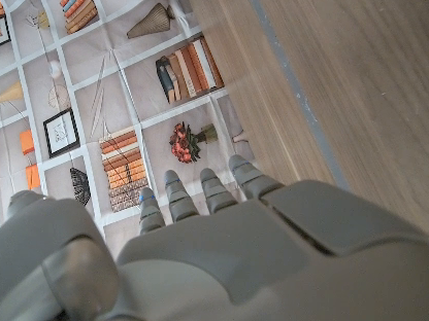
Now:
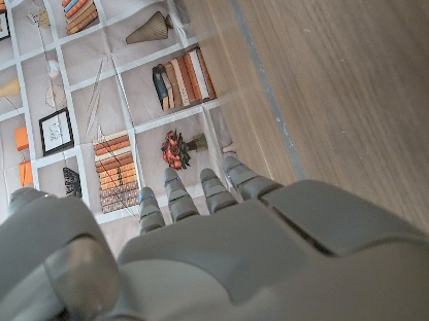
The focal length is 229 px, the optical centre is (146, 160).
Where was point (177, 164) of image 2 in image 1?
[187, 157]
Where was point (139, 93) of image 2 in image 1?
[144, 87]
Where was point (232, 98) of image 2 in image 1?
[242, 83]
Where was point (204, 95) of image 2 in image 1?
[211, 84]
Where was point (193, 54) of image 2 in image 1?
[197, 43]
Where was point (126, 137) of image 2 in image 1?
[133, 133]
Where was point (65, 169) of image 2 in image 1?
[72, 170]
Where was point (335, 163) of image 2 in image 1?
[372, 132]
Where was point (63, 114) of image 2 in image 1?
[67, 114]
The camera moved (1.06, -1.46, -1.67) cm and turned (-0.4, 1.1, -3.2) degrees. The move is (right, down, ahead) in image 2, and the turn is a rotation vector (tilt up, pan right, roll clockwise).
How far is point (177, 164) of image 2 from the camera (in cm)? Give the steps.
In image 1: (187, 157)
Lens distortion: small
With the camera's turn undone = (187, 157) rotated by (0.4, -1.1, 3.2) degrees = (183, 158)
Parallax in x = 183 − 177 = 6 px, too small to triangulate
Depth ≈ 57.2 cm
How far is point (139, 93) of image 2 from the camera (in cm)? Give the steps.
In image 1: (144, 87)
Lens distortion: small, but non-square pixels can throw off triangulation
Depth ≈ 62.2 cm
